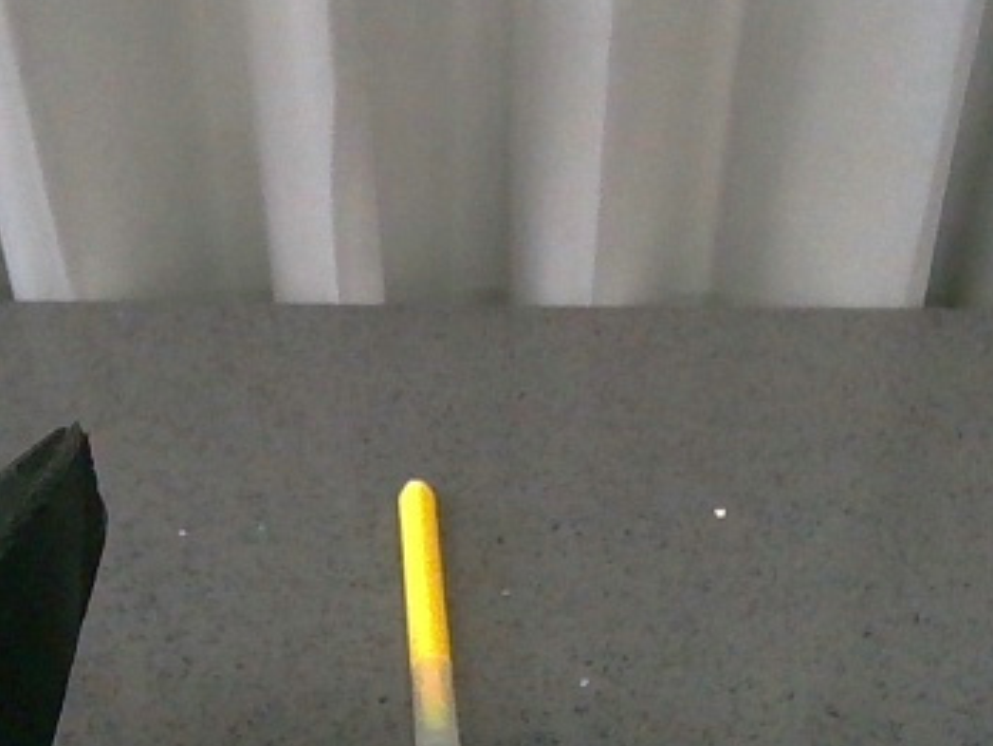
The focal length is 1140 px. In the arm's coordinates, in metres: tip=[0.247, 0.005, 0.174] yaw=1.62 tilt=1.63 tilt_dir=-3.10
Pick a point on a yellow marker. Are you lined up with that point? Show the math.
Yellow marker: at (428, 622)
Going straight down, the gripper lands: below the image
Gap right in the image ≈ -0.025 m
Gap up in the image ≈ 0.235 m
Image right, in the arm's axes = (cos(yaw), sin(yaw)) = (cos(1.62), sin(1.62)) = (-0.049, 0.999)
Image up, in the arm's axes = (-sin(yaw), cos(yaw)) = (-0.999, -0.049)
Move = gap right × image right + gap up × image up = -0.025 × (-0.049, 0.999) + 0.235 × (-0.999, -0.049) = (-0.234, -0.036) m
New position = tip + move = (0.247, 0.005) + (-0.234, -0.036) = (0.013, -0.031) m
Distance to move = √((-0.234)² + (-0.036)²) = 0.237 m
Lined up (within 0.02 m)? 0.237 ≥ 0.02, so no
